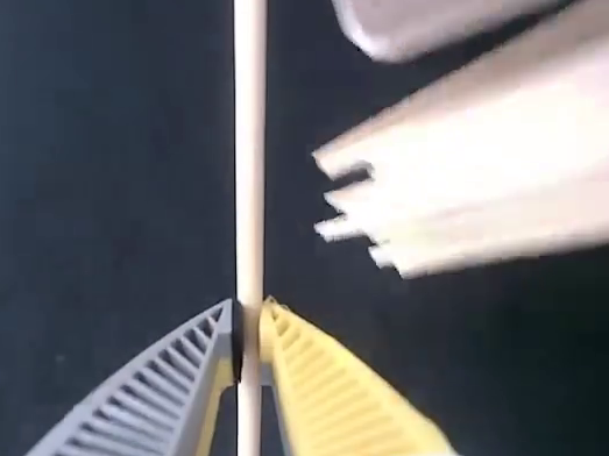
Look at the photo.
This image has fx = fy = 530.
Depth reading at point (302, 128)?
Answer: 255 mm.
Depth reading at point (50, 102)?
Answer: 319 mm.
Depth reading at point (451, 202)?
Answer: 218 mm.
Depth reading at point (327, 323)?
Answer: 223 mm.
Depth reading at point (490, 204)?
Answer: 214 mm.
